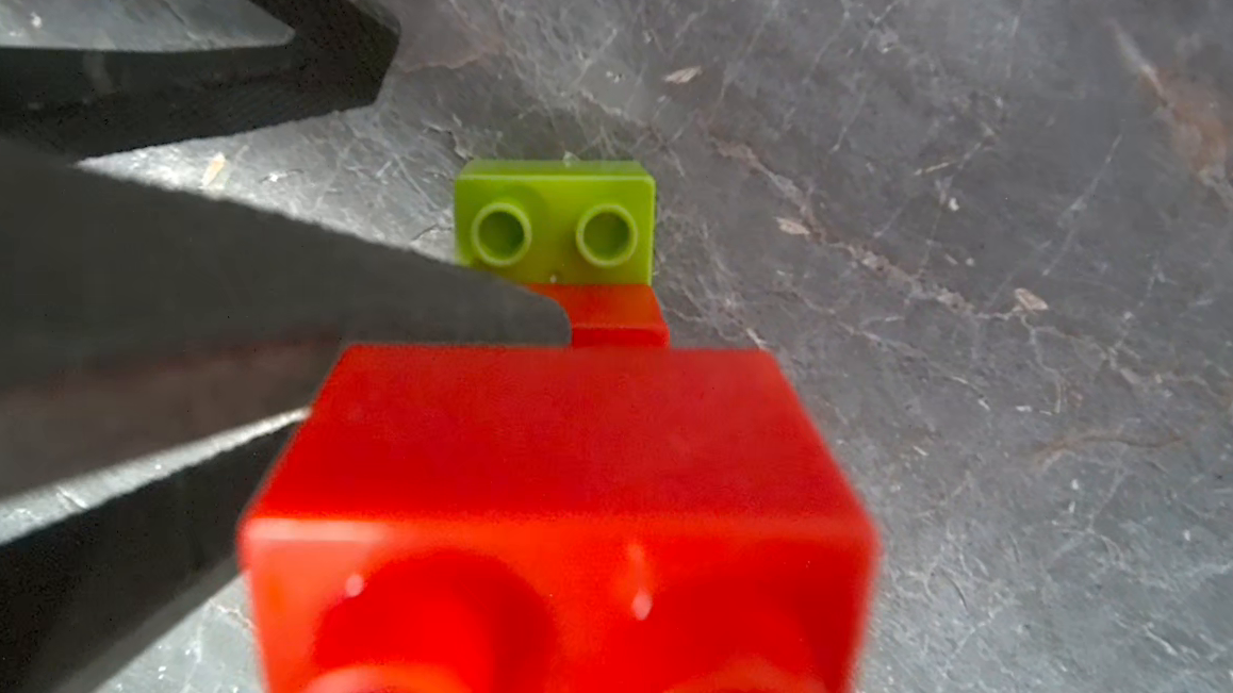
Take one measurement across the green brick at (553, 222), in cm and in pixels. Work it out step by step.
Actual size ~ 3.1 cm
Edge pixels: (455, 222), (653, 222)
Size in pixels = 653 - 455 = 198 px
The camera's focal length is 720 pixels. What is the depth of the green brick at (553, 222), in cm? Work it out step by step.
Depth = focal length * actual size / size in pixels = 720 * 3.1 / 198 = 11.3 cm
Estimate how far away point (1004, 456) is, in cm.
14.3
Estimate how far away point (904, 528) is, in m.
0.147
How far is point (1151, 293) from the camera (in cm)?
13.5
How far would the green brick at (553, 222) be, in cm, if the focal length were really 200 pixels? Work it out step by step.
Depth = focal length * actual size / size in pixels = 200 * 3.1 / 198 = 3.1 cm
